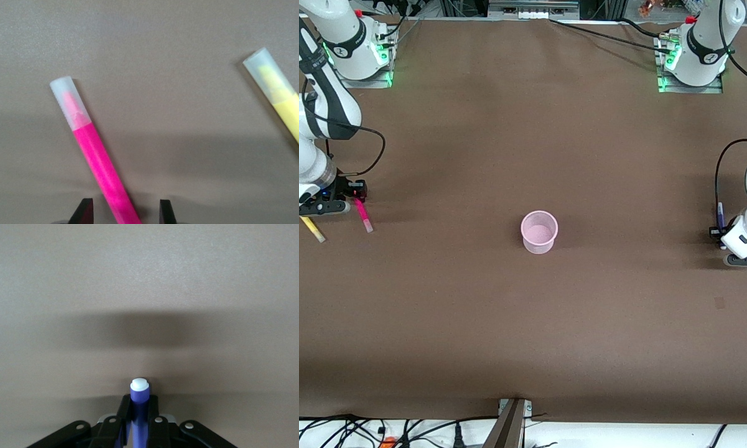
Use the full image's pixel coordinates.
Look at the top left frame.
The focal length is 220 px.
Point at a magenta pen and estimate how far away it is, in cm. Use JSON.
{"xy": [99, 165], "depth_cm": 15.0}
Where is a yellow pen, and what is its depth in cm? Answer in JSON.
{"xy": [284, 103], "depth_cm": 14.1}
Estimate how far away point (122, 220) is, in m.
0.153
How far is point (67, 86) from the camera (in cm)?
14.8
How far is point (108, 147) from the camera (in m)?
0.160
